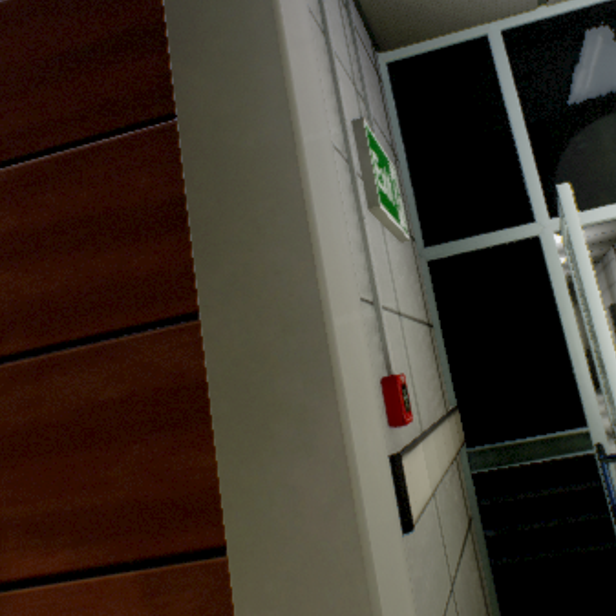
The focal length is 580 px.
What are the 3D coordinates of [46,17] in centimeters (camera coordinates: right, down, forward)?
(-70, -80, 164)

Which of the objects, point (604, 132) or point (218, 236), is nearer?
point (218, 236)

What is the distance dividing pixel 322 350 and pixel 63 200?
0.79m

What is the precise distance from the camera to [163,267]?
1.45 metres

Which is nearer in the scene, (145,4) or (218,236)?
(218,236)

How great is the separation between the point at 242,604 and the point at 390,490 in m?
0.39

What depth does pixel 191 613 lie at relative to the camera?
1349mm

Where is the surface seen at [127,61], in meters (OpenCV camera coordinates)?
(-0.46, -0.64, 1.54)

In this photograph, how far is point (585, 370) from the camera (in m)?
2.86

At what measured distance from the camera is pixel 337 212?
4.94 ft

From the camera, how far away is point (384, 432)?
1650mm

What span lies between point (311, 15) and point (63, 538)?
1615mm

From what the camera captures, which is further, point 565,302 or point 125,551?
point 565,302

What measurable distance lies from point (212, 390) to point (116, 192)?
0.56 meters

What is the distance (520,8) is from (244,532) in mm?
3088

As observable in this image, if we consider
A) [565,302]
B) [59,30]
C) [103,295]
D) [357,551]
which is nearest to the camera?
[357,551]

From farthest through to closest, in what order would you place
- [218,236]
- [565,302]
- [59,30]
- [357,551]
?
1. [565,302]
2. [59,30]
3. [218,236]
4. [357,551]

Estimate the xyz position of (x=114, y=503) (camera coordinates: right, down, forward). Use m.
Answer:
(-0.41, 0.42, 1.43)

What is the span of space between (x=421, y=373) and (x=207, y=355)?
4.29 feet

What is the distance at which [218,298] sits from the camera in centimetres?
136

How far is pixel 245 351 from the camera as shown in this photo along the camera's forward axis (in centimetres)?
132

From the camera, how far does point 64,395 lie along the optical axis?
1.50 m

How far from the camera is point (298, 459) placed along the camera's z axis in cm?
126
